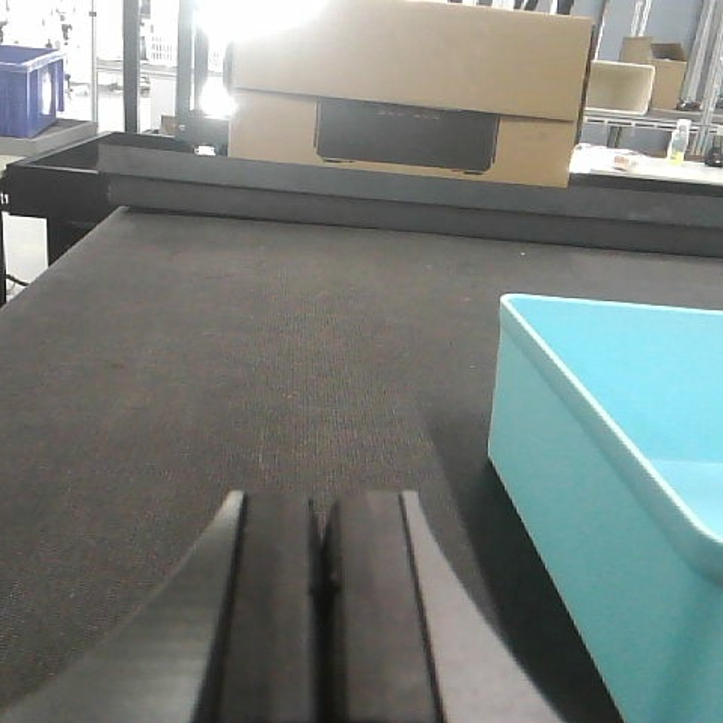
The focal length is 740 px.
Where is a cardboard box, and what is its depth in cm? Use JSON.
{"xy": [408, 91], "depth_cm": 96.9}
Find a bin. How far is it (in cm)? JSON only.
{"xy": [657, 499], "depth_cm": 24.6}
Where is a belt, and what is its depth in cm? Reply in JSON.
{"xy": [146, 392], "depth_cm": 51.9}
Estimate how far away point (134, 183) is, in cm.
104.8
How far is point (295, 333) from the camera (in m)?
0.65
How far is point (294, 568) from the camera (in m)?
0.09
